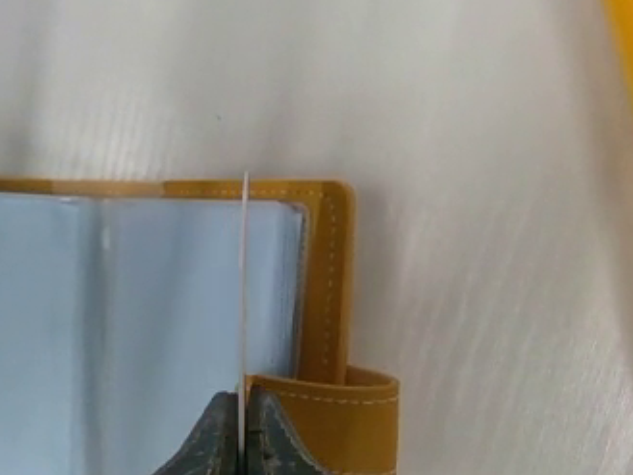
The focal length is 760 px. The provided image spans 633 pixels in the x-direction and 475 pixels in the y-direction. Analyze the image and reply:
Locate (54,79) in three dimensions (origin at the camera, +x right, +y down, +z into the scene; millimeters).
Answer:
(-77, -46, 220)

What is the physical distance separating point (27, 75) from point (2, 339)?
7.9cm

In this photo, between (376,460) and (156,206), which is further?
(156,206)

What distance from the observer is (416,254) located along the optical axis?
0.197 metres

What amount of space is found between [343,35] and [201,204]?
0.191 feet

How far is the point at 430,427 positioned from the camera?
19.5 centimetres

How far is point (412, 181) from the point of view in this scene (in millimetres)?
198

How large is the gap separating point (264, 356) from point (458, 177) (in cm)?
6.7

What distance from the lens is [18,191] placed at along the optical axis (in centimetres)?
22.2

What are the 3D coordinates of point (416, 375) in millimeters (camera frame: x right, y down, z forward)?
(26, 36, 196)

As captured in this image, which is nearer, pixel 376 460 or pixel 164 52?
pixel 376 460

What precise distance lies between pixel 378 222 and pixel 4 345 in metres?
0.108

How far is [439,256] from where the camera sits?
0.196m

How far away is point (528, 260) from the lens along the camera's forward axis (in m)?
0.191

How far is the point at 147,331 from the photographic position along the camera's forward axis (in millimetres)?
201

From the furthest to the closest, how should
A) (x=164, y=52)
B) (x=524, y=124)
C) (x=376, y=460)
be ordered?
1. (x=164, y=52)
2. (x=524, y=124)
3. (x=376, y=460)

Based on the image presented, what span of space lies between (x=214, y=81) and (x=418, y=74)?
0.181ft

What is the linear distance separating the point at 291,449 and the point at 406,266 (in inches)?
3.78

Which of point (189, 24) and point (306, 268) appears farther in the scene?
point (189, 24)

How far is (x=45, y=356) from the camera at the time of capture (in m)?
0.203

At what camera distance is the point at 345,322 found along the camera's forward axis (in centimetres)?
18.8

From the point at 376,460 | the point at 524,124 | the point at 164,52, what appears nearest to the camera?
the point at 376,460

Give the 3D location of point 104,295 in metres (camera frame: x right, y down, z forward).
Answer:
(-0.058, 0.016, 0.204)
